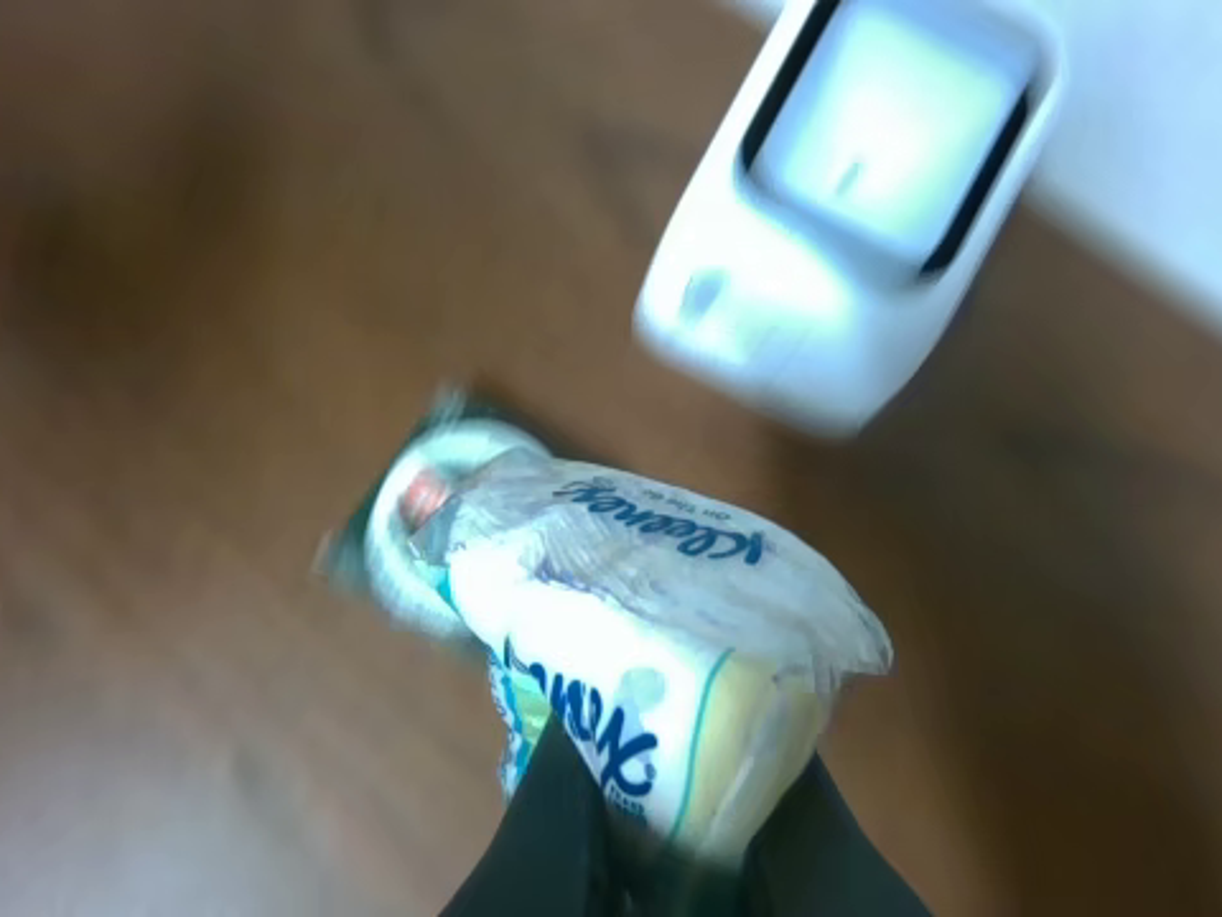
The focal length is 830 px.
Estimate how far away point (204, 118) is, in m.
0.296
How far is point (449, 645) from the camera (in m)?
0.259
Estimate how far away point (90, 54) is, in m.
0.296
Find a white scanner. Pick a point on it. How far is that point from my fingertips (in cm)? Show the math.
Where the fingertips would meet: pixel (645, 758), depth ≈ 9.5 cm
White scanner: pixel (866, 164), depth ≈ 24.1 cm
Ahead = object depth − fingertip depth = 24.1 − 9.5 = 14.6 cm
Right of the fingertips ≈ 6.5 cm
Down from the fingertips ≈ -12.0 cm
Distance = √(ahead² + right² + down²) = √(14.6² + 6.5² + (-12.0)²) = 20.0 cm
